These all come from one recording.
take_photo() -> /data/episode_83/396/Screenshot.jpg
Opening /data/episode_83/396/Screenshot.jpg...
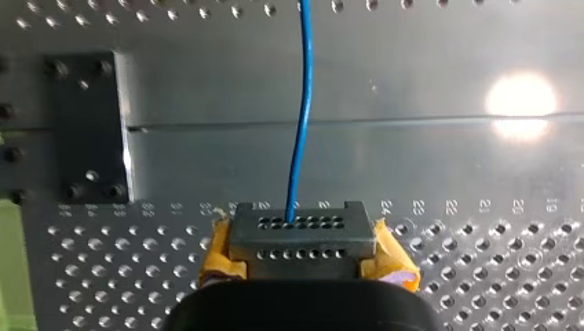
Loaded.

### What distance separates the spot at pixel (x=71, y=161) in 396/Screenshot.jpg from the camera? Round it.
around 11 in

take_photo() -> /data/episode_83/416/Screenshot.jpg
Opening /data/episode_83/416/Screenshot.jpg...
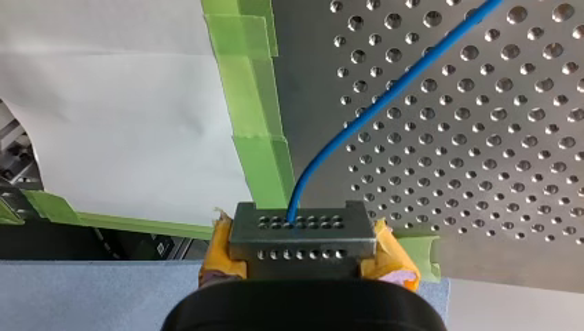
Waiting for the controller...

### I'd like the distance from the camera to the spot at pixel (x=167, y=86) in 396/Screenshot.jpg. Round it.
around 10 in

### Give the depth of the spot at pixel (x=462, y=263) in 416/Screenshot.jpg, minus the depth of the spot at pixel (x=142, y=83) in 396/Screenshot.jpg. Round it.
3 in

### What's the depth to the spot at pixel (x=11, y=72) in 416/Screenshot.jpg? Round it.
around 14 in

